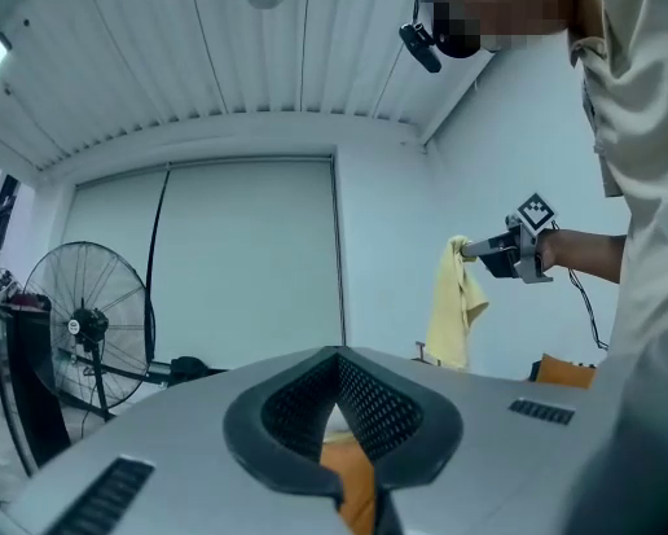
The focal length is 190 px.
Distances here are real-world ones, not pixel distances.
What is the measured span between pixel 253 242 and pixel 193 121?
4.971 ft

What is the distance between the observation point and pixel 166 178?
5.009ft

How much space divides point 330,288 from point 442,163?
5.441ft

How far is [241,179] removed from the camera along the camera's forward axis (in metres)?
1.63

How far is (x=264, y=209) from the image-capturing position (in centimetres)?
162.6

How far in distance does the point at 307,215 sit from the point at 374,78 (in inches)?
55.18

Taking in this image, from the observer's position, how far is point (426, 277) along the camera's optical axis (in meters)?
1.55

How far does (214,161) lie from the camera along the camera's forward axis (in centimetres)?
161.3

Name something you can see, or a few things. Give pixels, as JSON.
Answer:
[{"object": "standing fan", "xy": [87, 318]}]

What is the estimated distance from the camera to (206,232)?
1542mm

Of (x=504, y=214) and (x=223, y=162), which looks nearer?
(x=504, y=214)

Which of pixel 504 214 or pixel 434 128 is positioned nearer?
pixel 504 214

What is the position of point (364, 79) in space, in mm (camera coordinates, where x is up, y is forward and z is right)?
(1641, 1259, 279)

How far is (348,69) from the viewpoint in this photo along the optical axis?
115.8 centimetres

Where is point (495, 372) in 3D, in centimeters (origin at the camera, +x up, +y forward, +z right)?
(-85.6, 121.1, 125.8)

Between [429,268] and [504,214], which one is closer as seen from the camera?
[504,214]

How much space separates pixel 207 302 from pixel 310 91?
212.8 centimetres

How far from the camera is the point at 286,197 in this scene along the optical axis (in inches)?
65.42
